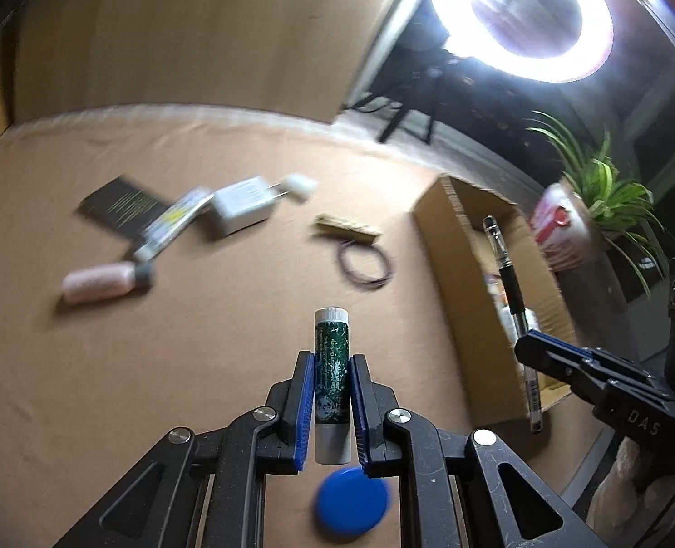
Q1. Please determine how far apart the white charger at 244,203 and the box at 462,268 are.
a: 10.0 centimeters
b: 19.6 centimeters
c: 38.3 centimeters
A1. b: 19.6 centimeters

Q2. The box at 462,268 — depth?
a: 34.2 centimeters
b: 23.8 centimeters
A2. b: 23.8 centimeters

Q3. I'd like the distance from the camera to the pink bottle at 103,282.
a: 29.7 centimeters
b: 13.6 centimeters
A3. b: 13.6 centimeters

Q4. Has the point at 366,177 got more than 50 centimeters of space between it and the camera?
a: No
b: Yes
A4. a: No

Q5. Please tell me the depth of the blue disc at 352,504 as seen from the camera.
a: 28.3 centimeters
b: 13.2 centimeters
c: 6.2 centimeters
A5. b: 13.2 centimeters

